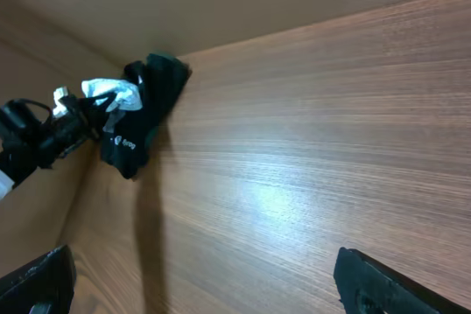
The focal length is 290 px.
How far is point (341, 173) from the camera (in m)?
0.356
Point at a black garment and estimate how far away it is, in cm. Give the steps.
Location: (158, 77)
Edge pixels: (111, 165), (165, 55)
Span in pixels = √((165 - 111)² + (165 - 55)²) = 123 px
Real span ≈ 29.1 cm
Distance from the camera = focal length · real span / span in pixels = 290 · 29.1 / 123 = 68.6 cm
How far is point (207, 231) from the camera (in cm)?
47.0
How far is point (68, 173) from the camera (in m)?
0.859
